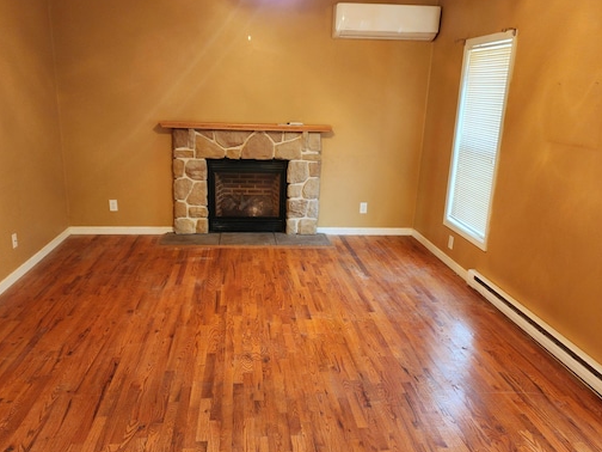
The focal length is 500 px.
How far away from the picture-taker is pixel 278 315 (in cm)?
346

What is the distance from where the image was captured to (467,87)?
4374 millimetres

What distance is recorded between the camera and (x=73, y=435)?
7.05 feet

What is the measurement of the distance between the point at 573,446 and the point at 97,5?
501cm

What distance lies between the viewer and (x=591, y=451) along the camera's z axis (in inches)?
87.6

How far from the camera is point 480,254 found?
4.06m

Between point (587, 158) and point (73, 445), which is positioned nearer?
point (73, 445)

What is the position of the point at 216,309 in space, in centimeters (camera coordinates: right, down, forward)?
(-60, 59, 349)

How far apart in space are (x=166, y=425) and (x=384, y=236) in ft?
12.1

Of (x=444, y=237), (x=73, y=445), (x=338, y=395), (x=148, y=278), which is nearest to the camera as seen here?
(x=73, y=445)

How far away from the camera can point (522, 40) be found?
3484mm

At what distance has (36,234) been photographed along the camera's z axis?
14.1ft

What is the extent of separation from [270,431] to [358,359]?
84cm

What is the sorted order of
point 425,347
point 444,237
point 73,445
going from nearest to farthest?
point 73,445
point 425,347
point 444,237

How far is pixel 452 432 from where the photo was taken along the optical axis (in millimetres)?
2307

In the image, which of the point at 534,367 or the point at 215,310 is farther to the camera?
the point at 215,310

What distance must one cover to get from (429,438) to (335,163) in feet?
11.4

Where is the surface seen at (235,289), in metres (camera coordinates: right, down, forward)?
(-0.51, 0.50, 3.85)

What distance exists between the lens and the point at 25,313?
3305mm

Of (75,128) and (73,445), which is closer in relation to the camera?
(73,445)

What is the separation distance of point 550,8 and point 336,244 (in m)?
2.75

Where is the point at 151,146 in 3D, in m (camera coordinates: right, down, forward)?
(-1.53, -0.81, 5.05)

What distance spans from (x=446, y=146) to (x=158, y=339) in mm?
3196
